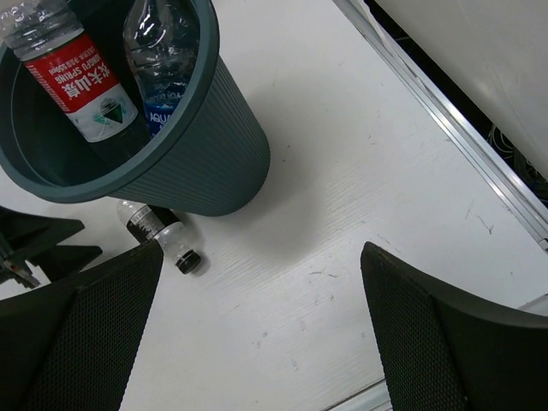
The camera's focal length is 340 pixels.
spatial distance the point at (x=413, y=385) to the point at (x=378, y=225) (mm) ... 339
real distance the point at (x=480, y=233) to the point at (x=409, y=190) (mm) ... 93
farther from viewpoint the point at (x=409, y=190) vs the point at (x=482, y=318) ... point at (x=409, y=190)
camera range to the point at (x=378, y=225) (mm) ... 419
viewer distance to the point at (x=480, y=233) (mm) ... 384
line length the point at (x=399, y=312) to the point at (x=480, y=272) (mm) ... 338
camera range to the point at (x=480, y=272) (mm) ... 376
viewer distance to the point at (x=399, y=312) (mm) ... 103
